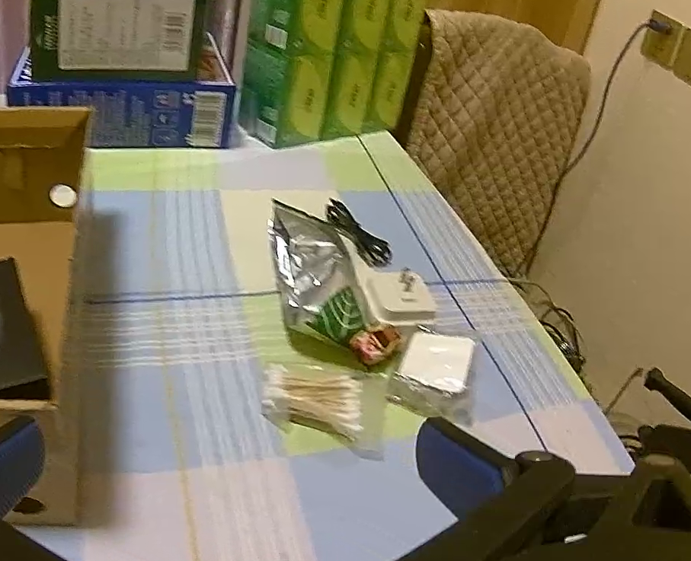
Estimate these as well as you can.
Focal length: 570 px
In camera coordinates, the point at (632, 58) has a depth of 93.4 centimeters.
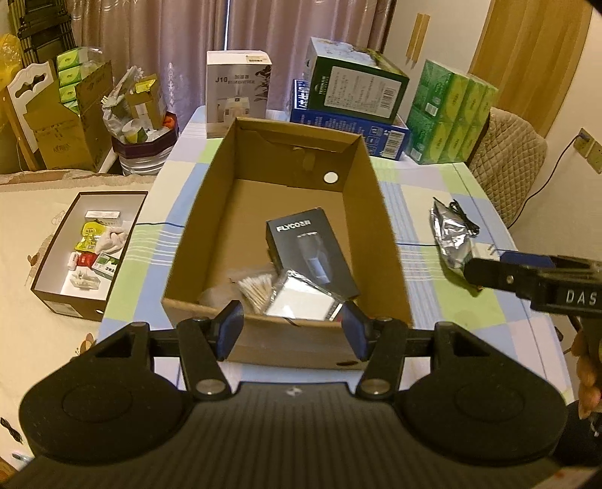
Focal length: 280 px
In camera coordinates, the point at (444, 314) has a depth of 38.1 centimeters.
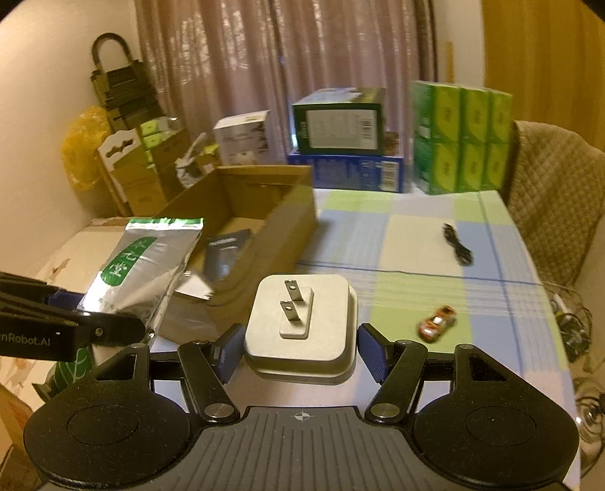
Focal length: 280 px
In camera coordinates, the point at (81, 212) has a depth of 137.9 centimeters.
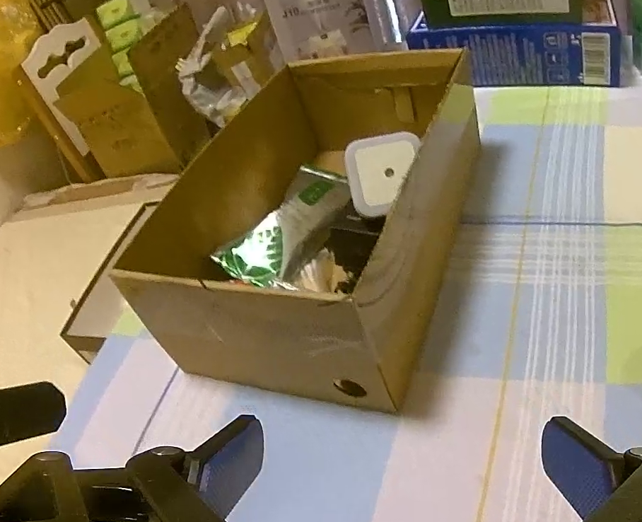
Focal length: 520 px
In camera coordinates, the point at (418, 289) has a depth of 39.4 centimeters.
